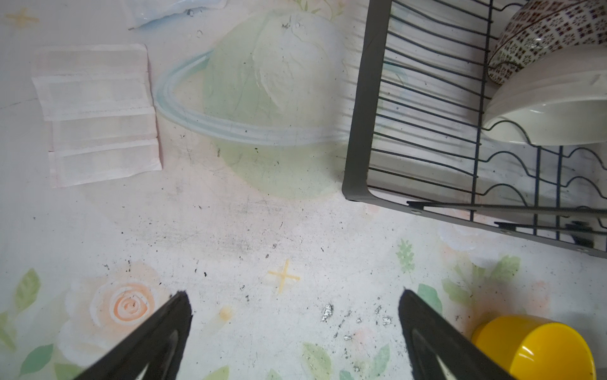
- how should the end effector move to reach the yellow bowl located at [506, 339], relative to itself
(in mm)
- 207 millimetres to the right, then 132 millimetres down, then 58 millimetres forward
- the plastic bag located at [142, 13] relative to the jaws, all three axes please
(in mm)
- 143 millimetres to the left, then 132 millimetres up, then 189 millimetres forward
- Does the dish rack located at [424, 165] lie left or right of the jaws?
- right
